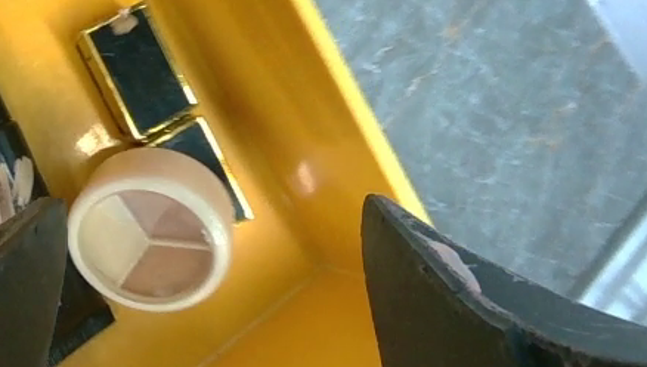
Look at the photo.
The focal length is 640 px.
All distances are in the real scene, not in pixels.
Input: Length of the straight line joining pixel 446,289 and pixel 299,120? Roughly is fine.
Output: 10 cm
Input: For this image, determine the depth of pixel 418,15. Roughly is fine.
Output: 38 cm
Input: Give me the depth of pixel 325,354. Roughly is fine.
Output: 20 cm
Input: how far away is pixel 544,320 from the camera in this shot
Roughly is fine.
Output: 8 cm
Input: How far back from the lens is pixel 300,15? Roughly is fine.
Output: 16 cm
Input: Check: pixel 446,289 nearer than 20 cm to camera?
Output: yes
